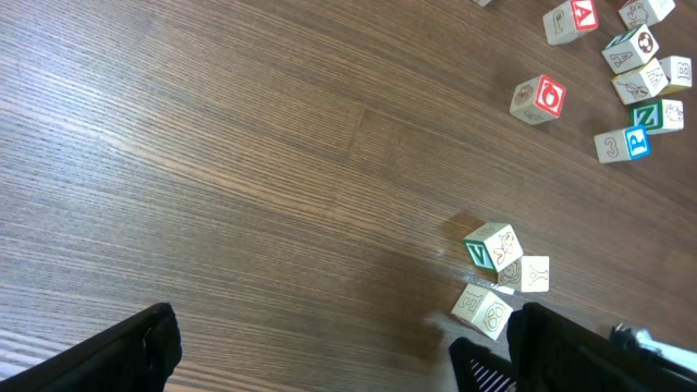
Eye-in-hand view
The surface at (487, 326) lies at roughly 11.0 inches from the camera.
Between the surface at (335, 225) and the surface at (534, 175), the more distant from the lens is the surface at (534, 175).
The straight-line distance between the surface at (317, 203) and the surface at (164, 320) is 7.3 inches.
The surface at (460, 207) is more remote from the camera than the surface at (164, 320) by 8.6 inches.
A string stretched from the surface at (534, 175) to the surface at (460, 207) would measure 3.5 inches.
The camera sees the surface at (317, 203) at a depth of 10.7 inches.
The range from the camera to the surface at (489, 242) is 11.1 inches.
